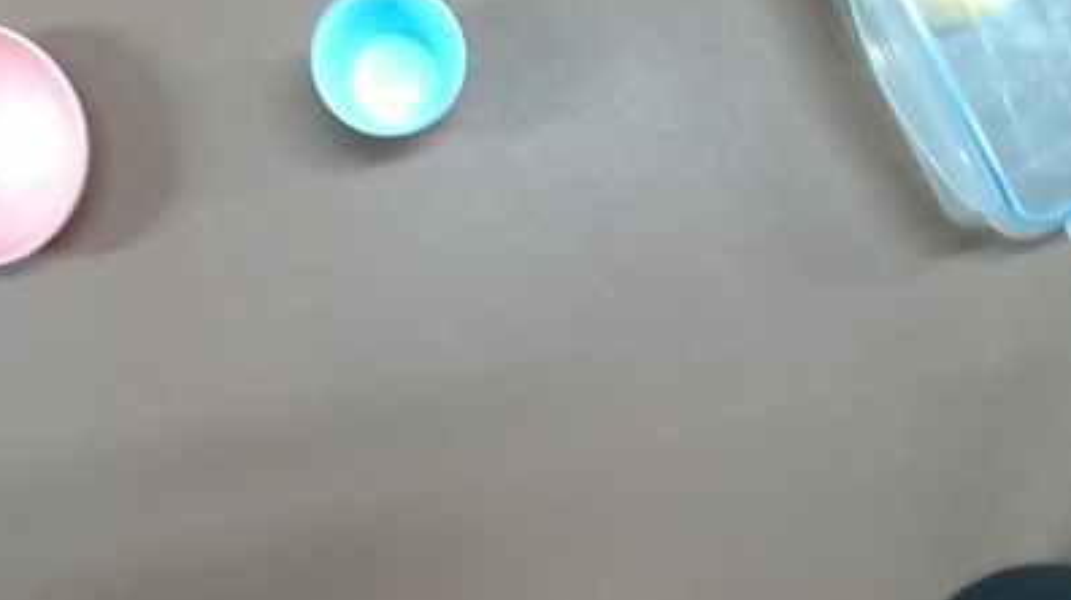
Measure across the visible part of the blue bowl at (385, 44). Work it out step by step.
True size ≈ 8.2 cm
Edges: (312, 58), (466, 58)
Size in the image = 466 - 312 = 154 px
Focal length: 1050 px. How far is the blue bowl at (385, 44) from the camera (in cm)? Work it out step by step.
Distance from the camera = focal length * true size / size in the image = 1050 * 8.2 / 154 = 55.9 cm
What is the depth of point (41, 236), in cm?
59.9
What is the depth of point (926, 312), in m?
0.593
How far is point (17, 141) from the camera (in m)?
0.611
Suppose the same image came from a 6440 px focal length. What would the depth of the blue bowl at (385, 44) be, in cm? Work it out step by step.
Distance from the camera = focal length * true size / size in the image = 6440 * 8.2 / 154 = 342.9 cm
